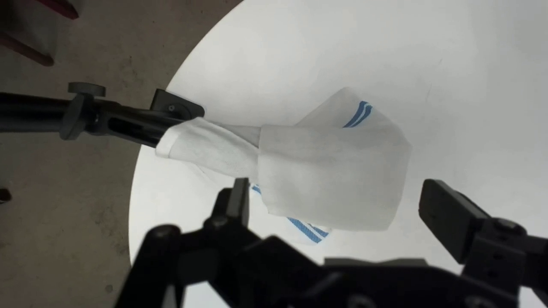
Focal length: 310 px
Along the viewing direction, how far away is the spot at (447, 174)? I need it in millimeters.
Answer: 463 millimeters.
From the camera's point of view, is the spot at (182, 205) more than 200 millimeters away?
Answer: Yes.
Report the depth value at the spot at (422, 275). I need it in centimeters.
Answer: 9.4 centimeters.
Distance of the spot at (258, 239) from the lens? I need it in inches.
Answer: 4.2 inches.
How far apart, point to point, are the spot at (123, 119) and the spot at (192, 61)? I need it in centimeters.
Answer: 27.0 centimeters.
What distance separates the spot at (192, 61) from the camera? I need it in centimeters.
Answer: 49.5 centimeters.
